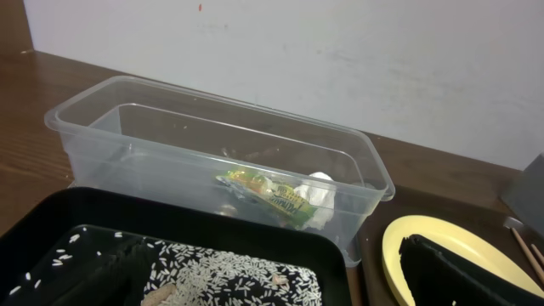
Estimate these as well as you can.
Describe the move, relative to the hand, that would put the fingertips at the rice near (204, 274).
Head 63 millimeters left, 137 millimeters down and 106 millimeters forward.
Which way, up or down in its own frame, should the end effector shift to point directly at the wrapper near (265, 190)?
For pointing at the wrapper near (265, 190), the required vertical shift in the gripper frame is down.
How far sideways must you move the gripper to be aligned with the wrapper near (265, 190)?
Close to 7 millimeters left.
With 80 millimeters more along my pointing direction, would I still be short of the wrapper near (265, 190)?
yep
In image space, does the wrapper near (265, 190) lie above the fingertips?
Yep.
